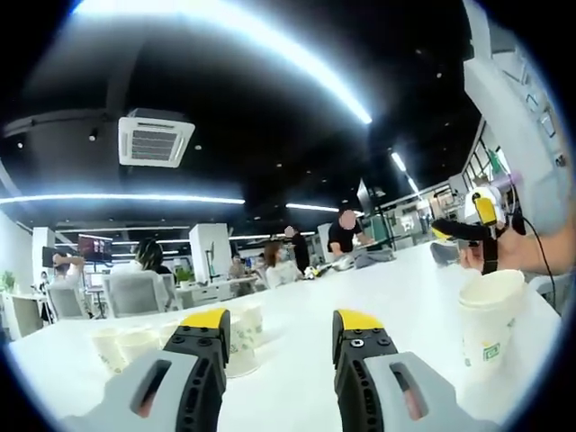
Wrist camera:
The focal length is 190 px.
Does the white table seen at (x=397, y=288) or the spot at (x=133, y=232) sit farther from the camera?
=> The spot at (x=133, y=232)
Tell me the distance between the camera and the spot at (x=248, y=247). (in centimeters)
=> Approx. 565cm
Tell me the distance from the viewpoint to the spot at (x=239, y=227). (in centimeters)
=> Approx. 564cm
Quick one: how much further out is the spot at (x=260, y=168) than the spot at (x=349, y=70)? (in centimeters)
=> Approx. 189cm
